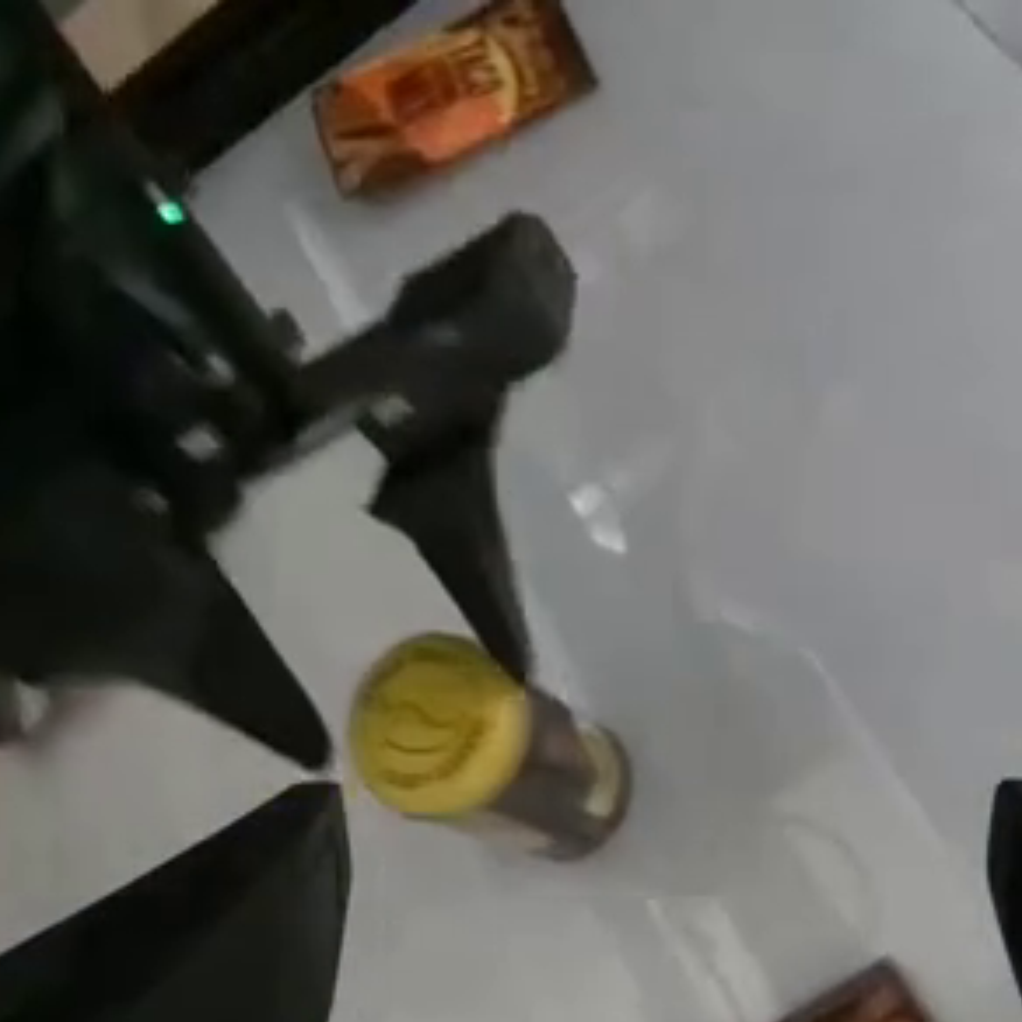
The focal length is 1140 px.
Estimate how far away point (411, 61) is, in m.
0.522
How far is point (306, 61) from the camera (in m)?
0.563
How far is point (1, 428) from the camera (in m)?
0.221
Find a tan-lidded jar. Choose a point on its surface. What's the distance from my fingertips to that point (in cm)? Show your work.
Where the fingertips would meet: pixel (688, 826), depth: about 10.9 cm
Tan-lidded jar: pixel (477, 757), depth: about 29.4 cm
Forward = object depth - fingertip depth = 29.4 - 10.9 = 18.5 cm
Right of the fingertips: about -3.6 cm
Down from the fingertips: about 1.4 cm
Distance = sqrt(forward^2 + right^2 + down^2) = sqrt(18.5^2 + (-3.6)^2 + 1.4^2) = 18.9 cm
